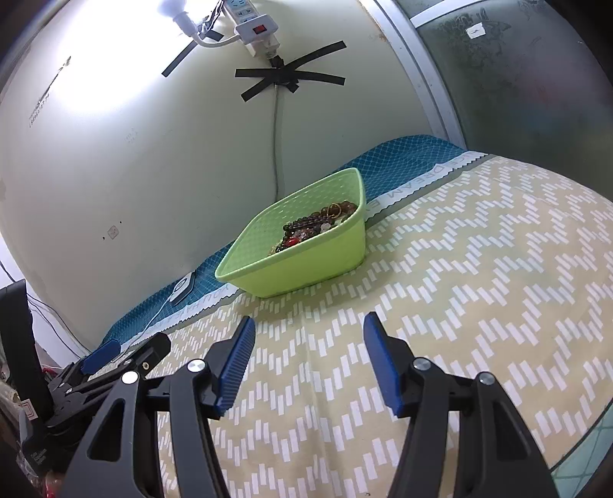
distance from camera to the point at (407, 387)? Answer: 6.7 cm.
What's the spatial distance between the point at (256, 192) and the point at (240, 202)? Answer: 3.8 cm.
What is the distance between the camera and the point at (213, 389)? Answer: 6.6 cm.
